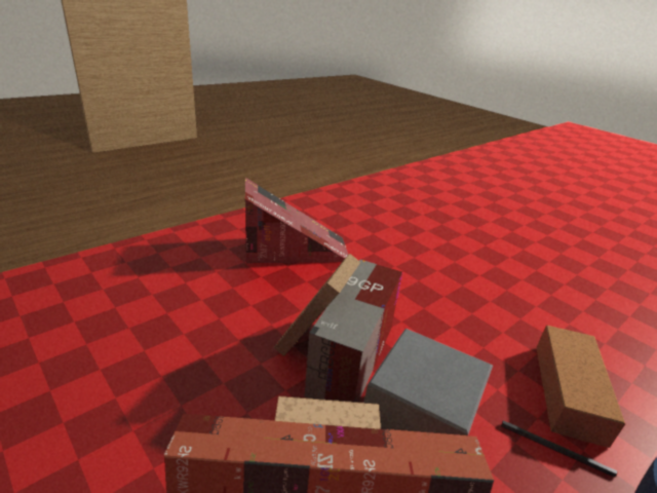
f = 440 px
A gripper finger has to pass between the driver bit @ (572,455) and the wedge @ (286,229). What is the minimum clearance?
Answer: Around 0.21 meters.
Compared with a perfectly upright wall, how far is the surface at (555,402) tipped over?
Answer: Around 0 degrees.
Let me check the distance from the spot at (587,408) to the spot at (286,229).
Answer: Around 0.28 meters.
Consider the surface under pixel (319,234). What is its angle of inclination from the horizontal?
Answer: Around 33 degrees.
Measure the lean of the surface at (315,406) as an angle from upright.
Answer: Around 90 degrees.
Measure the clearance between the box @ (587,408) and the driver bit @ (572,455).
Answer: Around 0.01 meters.
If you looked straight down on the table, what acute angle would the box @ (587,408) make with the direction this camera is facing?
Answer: Around 14 degrees.
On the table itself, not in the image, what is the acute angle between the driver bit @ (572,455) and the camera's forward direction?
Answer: Around 64 degrees.
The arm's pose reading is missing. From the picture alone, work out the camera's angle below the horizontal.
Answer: Around 31 degrees.
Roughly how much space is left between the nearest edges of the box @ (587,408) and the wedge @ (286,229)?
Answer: Around 0.19 meters.
